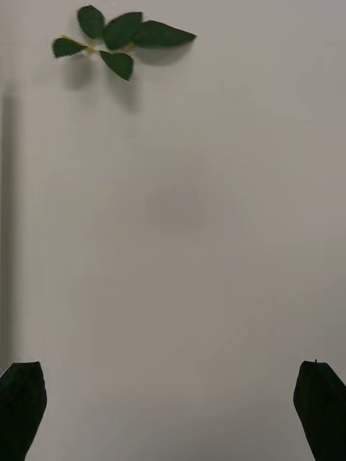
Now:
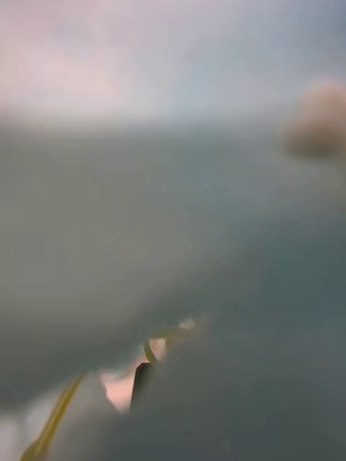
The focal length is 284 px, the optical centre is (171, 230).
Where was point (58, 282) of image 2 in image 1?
out of view
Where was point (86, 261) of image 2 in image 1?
out of view
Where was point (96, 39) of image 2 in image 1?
out of view
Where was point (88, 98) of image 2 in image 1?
out of view
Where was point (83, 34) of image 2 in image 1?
out of view
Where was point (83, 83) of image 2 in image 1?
out of view
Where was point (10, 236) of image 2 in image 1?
out of view
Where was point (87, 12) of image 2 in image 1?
out of view
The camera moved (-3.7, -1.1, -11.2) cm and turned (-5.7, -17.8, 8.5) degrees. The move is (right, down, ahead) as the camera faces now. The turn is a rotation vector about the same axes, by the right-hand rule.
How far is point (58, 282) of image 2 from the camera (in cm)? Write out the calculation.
Same point in image 1: out of view, so can't triangulate
Estimated depth ~ 40.8 cm
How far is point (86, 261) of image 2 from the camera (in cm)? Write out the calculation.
Same point in image 1: out of view, so can't triangulate
Estimated depth ~ 40.4 cm
